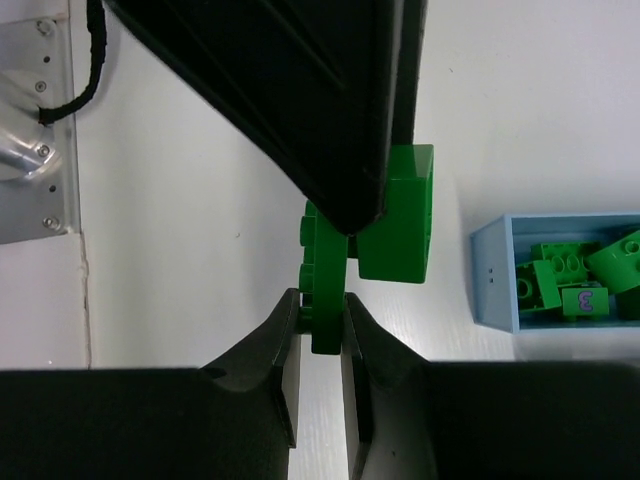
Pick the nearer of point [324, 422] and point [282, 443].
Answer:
point [282, 443]
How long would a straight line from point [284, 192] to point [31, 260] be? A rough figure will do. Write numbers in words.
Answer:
twenty-two centimetres
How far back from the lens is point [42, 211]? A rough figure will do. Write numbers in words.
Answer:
thirty-three centimetres
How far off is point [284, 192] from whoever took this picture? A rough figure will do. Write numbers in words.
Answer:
thirty-three centimetres
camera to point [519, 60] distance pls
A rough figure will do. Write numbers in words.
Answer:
thirty-three centimetres
